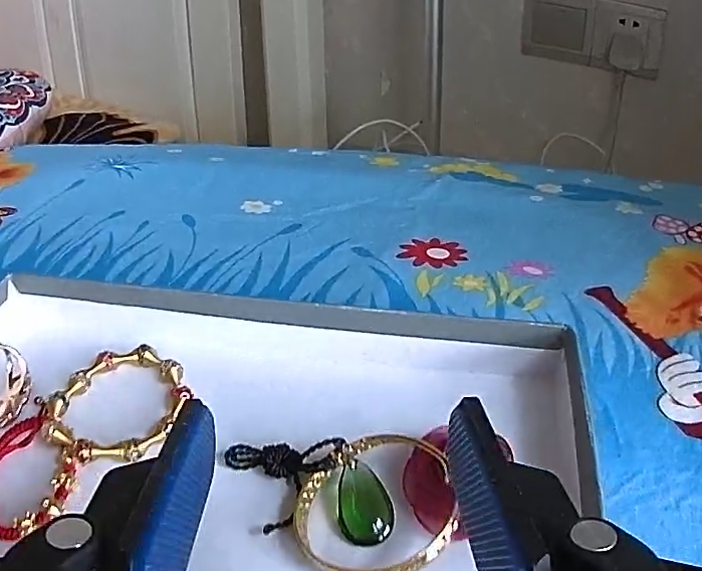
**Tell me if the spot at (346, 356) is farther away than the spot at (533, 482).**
Yes

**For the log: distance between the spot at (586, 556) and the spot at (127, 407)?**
23.8 cm

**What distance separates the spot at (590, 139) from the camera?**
74.7 cm

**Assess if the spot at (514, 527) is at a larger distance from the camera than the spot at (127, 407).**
No

